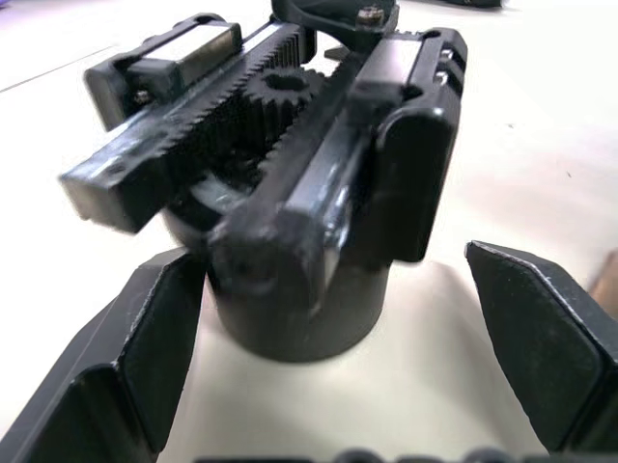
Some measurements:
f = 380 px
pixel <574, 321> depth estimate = 0.062m
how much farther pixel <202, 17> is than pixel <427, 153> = 0.029m
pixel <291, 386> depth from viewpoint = 0.094m
